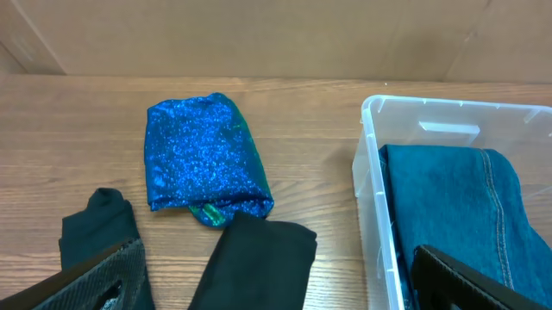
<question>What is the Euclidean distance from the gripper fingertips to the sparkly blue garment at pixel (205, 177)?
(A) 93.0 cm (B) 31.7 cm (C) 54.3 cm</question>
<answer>B</answer>
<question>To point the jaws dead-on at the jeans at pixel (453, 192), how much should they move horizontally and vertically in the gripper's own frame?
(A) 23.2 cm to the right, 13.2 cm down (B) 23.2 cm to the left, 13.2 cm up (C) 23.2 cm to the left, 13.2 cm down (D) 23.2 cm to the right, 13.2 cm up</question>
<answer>A</answer>
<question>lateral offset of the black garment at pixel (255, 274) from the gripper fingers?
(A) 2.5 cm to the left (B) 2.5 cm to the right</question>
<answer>A</answer>
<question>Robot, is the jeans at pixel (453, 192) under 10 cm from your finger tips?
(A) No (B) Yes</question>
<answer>A</answer>
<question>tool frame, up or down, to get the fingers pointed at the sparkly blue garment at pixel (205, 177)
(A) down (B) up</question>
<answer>A</answer>
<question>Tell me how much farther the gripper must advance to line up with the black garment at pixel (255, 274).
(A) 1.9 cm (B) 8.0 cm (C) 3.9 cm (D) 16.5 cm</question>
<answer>D</answer>
